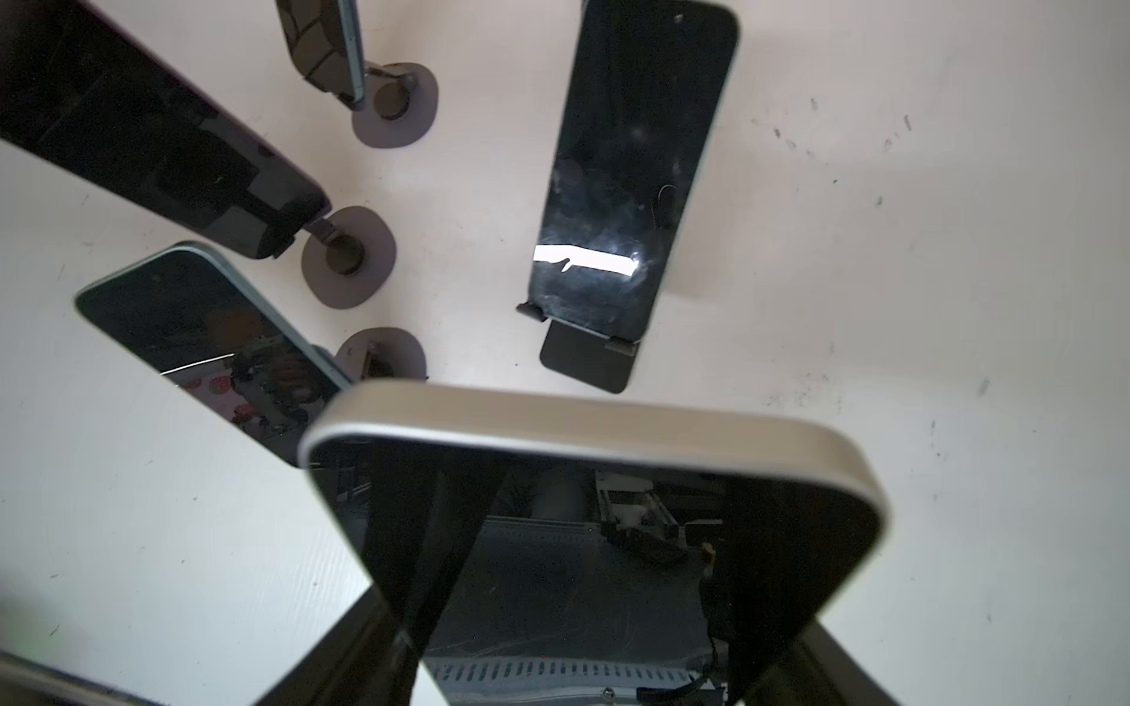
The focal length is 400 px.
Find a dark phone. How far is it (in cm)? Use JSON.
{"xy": [653, 50], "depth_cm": 17.4}
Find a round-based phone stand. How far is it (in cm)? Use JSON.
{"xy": [394, 119], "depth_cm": 36.0}
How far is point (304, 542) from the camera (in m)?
0.307
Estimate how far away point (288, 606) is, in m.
0.301
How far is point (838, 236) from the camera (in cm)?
30.2
